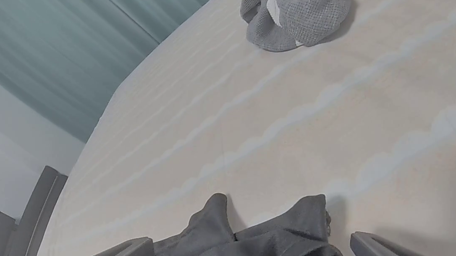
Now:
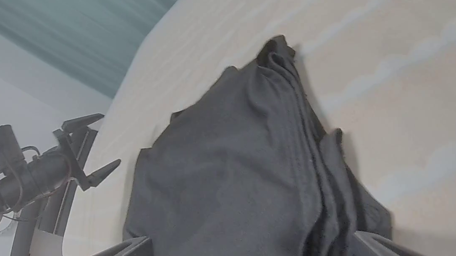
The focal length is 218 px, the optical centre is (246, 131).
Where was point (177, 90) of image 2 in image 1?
[144, 185]
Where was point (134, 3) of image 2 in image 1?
[112, 46]
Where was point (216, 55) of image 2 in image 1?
[192, 151]
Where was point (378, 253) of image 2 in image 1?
on the gripper
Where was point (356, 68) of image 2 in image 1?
out of view
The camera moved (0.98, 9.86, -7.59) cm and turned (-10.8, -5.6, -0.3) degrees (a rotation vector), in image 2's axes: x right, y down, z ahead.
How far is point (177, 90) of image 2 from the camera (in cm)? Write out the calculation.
Same point in image 1: (144, 185)
Lens distortion: too large to triangulate
Depth ≈ 39.7 cm
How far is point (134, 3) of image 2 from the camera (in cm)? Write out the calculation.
Same point in image 1: (112, 46)
Lens distortion: too large to triangulate
Depth ≈ 145.7 cm
